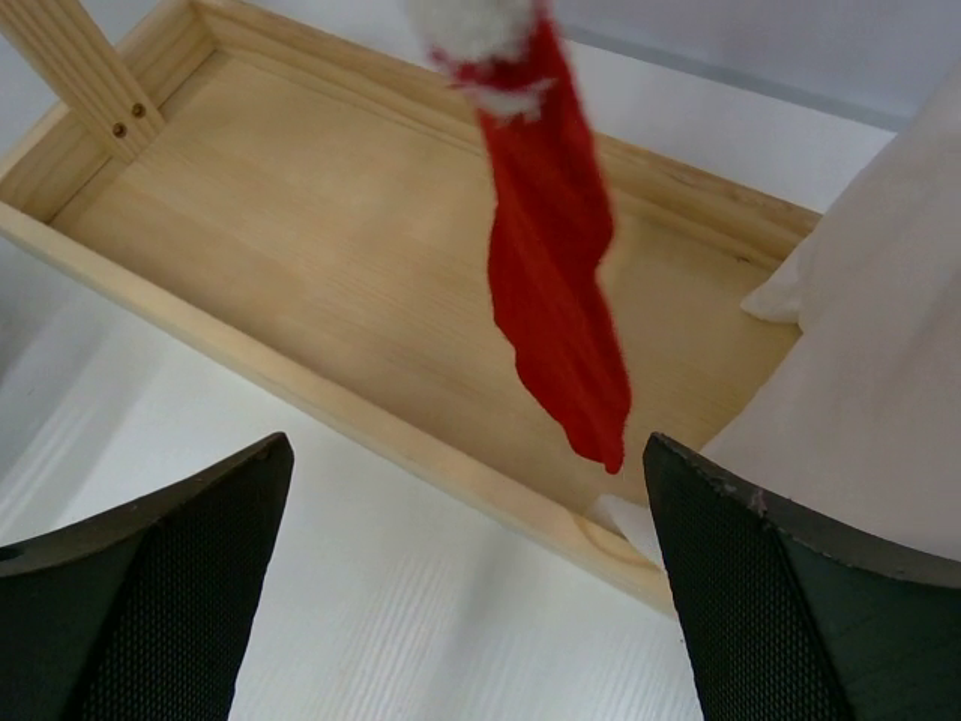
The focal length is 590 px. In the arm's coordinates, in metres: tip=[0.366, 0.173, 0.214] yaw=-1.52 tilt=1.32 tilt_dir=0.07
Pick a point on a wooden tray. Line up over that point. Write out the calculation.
Wooden tray: at (265, 184)
Where the gripper would land: (491, 554)
Error right in the image ≈ -0.165 m
Error up in the image ≈ 0.260 m
Image right, in the arm's axes = (cos(yaw), sin(yaw)) = (cos(-1.52), sin(-1.52)) = (0.051, -0.999)
Image up, in the arm's axes = (-sin(yaw), cos(yaw)) = (0.999, 0.051)
Move = error right × image right + error up × image up = -0.165 × (0.051, -0.999) + 0.260 × (0.999, 0.051) = (0.251, 0.178) m
New position = tip + move = (0.366, 0.173) + (0.251, 0.178) = (0.617, 0.351) m
Length of the move = √(0.251² + 0.178²) = 0.308 m
Lined up before the move (within 0.02 m)? 0.308 ≥ 0.02, so no
